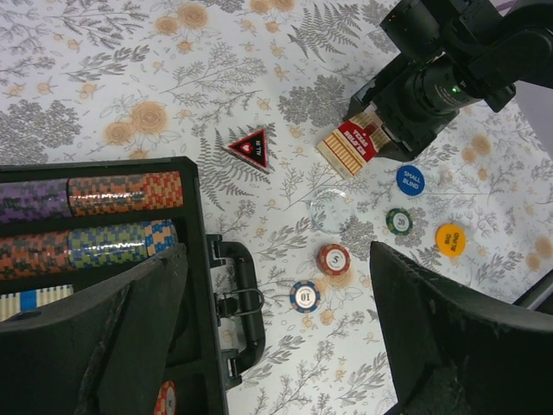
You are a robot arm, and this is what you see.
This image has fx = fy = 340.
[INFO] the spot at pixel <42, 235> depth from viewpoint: 12.0 in
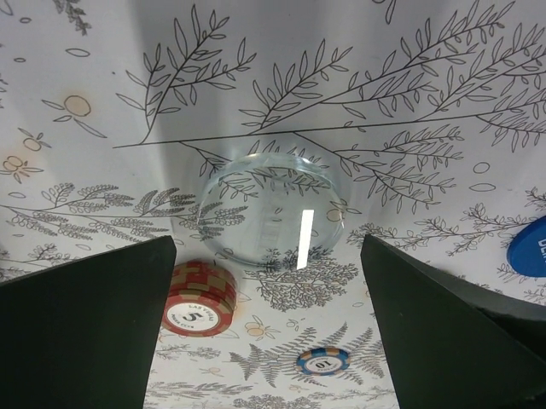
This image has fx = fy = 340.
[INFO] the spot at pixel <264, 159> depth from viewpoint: 5.2 in
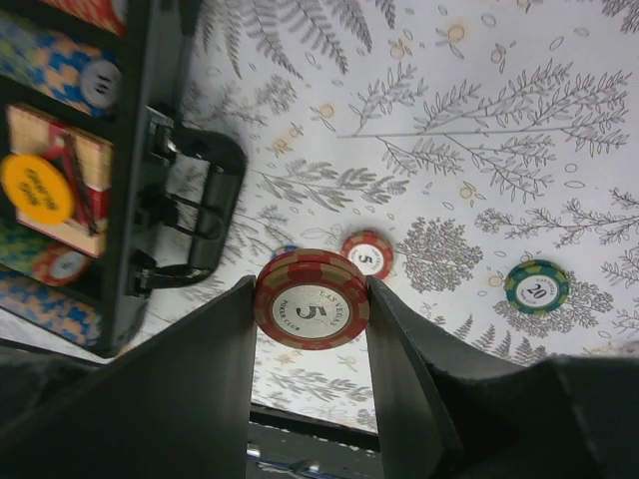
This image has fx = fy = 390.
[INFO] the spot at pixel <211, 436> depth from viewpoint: 2.7 in
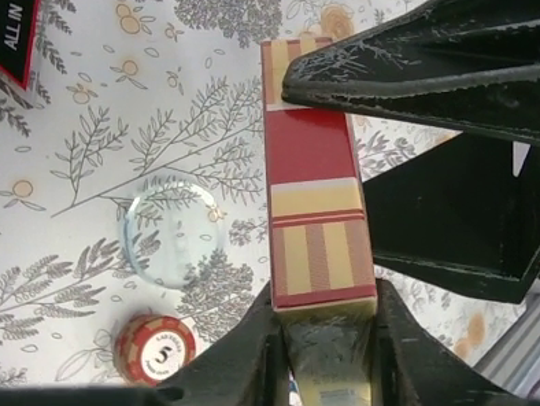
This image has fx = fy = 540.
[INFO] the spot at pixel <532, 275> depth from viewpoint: 6.9 in
